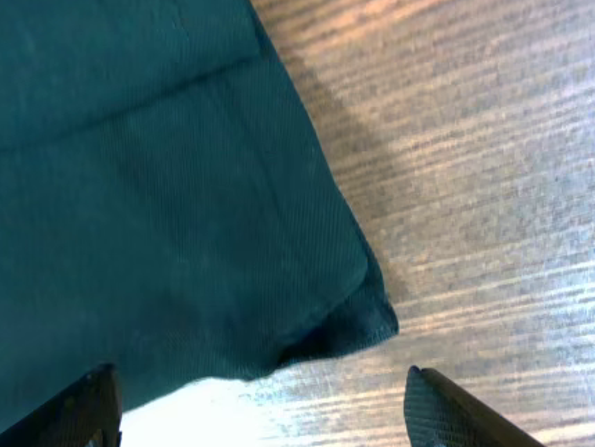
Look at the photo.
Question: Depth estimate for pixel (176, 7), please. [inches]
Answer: 4.5 in

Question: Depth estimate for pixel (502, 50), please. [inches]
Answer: 4.3 in

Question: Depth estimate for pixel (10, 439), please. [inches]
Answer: 2.3 in

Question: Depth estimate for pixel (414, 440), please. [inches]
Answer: 3.7 in

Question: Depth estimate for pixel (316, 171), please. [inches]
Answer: 4.8 in

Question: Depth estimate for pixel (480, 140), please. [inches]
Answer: 4.5 in

